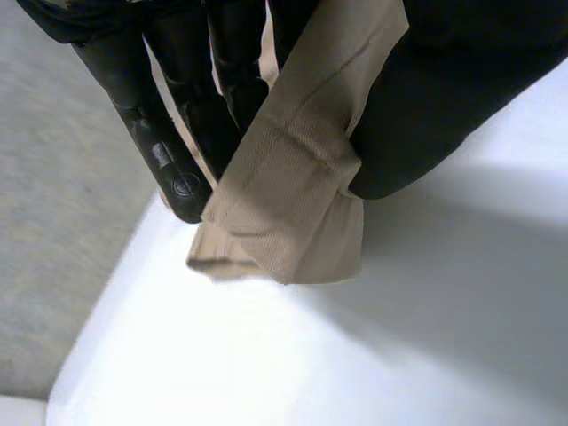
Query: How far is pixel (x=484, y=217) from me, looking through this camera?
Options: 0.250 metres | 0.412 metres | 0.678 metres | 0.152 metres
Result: 0.152 metres
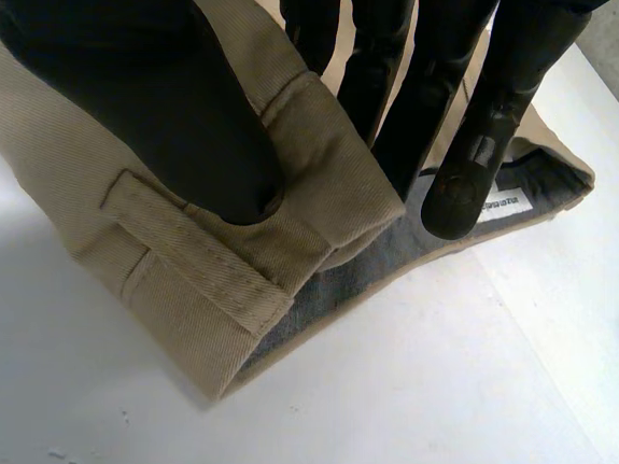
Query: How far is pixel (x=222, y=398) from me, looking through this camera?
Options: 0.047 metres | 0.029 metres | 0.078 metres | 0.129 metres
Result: 0.129 metres
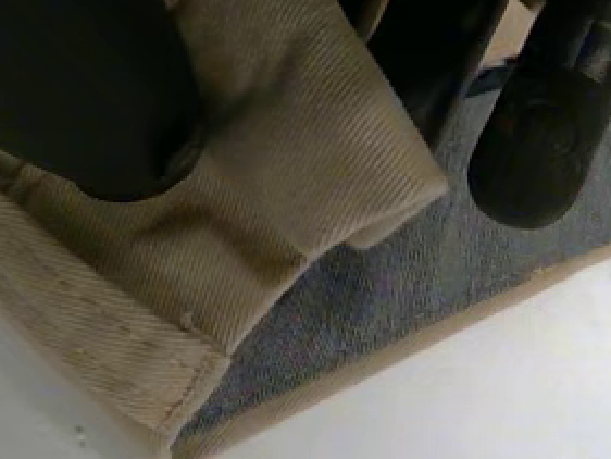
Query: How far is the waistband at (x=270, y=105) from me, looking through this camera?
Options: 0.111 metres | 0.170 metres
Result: 0.111 metres
